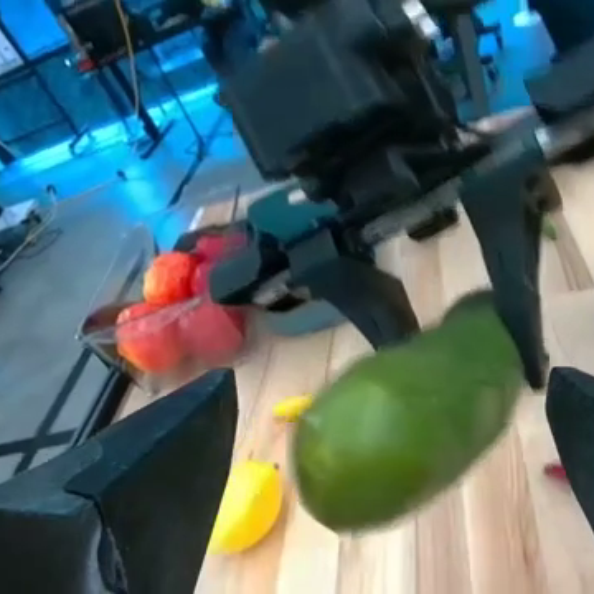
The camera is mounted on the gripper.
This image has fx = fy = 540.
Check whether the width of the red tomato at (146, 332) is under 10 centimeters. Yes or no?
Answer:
yes
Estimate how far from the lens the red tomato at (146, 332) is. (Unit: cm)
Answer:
52.8 centimeters
